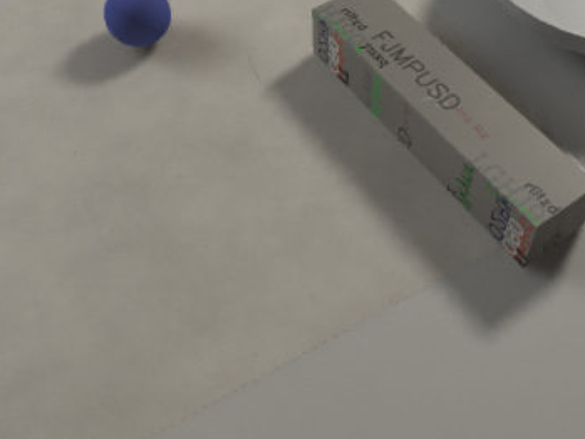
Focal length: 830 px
the box at (453, 123) depth from viewpoint (centimeters)	42.7
camera proximity point (545, 181) vs point (324, 34)	point (545, 181)
estimated depth of the ball at (138, 14) (centimeters)	48.7
point (416, 153) depth (centimeters)	45.8
depth reading for point (411, 46) (centimeters)	45.8
